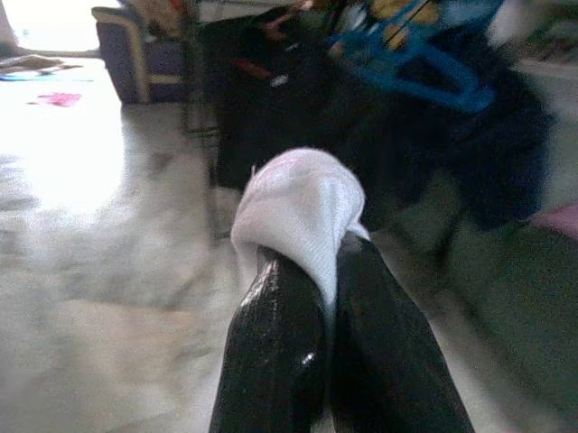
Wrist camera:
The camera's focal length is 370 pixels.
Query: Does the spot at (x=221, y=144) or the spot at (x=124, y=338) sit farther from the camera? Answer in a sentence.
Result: In terms of distance to the camera, between the spot at (x=221, y=144) and the spot at (x=124, y=338) the larger belongs to the spot at (x=124, y=338).
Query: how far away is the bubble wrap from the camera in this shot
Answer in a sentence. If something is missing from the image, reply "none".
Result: none
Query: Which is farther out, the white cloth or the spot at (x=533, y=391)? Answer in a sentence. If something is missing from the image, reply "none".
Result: Seen from the camera, of the white cloth and the spot at (x=533, y=391) the further one is the spot at (x=533, y=391).
